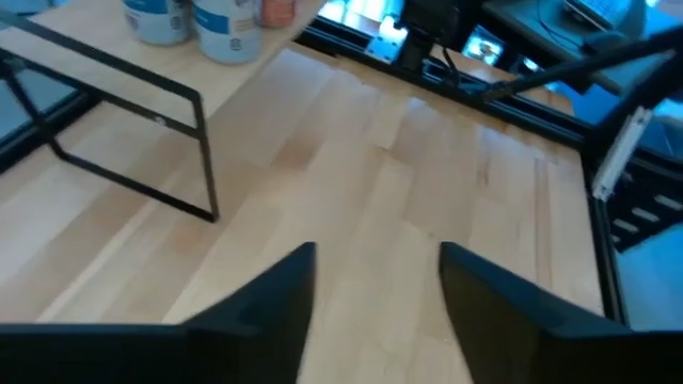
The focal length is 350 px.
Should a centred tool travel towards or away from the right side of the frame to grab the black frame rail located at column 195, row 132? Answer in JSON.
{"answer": "away from"}
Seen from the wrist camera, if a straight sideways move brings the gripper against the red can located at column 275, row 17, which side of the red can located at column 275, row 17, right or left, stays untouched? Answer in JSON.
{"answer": "left"}
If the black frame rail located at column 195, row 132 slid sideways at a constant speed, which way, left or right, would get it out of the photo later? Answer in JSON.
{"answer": "right"}
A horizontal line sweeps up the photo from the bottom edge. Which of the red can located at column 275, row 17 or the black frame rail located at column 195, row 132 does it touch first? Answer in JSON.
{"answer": "the black frame rail"}
